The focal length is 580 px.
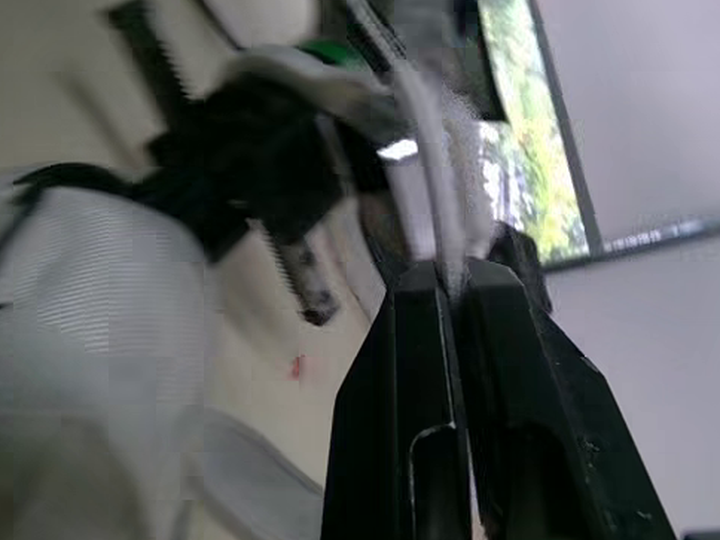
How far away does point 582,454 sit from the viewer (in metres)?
0.061

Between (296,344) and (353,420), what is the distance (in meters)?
0.261

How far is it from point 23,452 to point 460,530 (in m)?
0.097

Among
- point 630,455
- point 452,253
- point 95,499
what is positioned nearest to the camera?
point 630,455

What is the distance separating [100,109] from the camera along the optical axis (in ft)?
0.744

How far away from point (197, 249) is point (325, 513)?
0.118m

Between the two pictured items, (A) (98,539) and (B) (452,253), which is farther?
(A) (98,539)

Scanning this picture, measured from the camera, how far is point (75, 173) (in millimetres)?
143

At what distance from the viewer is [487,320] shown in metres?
0.074

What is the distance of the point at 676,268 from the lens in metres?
0.935

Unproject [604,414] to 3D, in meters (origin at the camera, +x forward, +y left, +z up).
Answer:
(0.065, -0.028, -0.017)

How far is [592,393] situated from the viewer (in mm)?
67

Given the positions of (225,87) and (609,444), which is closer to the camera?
(609,444)

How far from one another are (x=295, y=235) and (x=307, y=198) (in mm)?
13

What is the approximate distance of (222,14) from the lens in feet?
1.042

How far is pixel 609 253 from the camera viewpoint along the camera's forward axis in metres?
1.012

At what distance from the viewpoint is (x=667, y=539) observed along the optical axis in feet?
0.185

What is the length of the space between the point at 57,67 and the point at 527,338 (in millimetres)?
210

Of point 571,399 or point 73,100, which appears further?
point 73,100

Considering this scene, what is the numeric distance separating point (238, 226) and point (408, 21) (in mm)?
100

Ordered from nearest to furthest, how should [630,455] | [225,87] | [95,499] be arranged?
[630,455] < [95,499] < [225,87]

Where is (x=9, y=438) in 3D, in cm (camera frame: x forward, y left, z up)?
(11.9, 6.8, -3.3)

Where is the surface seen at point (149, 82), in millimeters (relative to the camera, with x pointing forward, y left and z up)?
(178, 64, 57)
